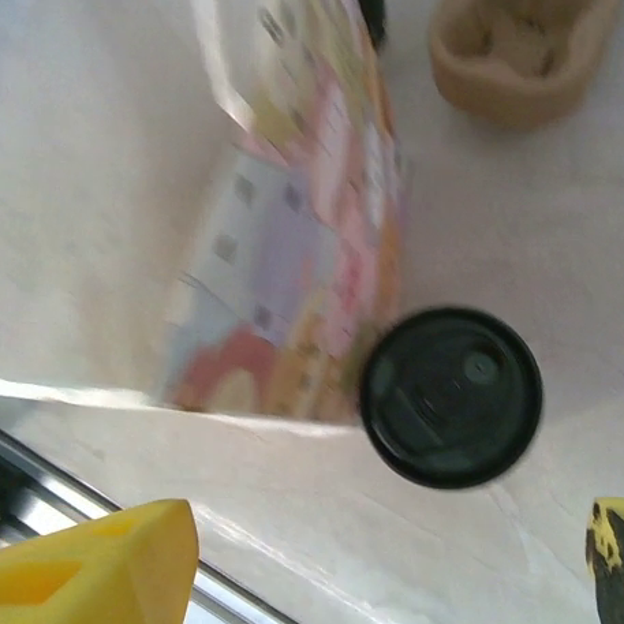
> What depth would a depth sensor at the camera report for the takeout coffee @ (452, 396) in centimetres?
About 24.8 cm
> The takeout coffee @ (452, 396) width in centimetres?
About 8.5 cm
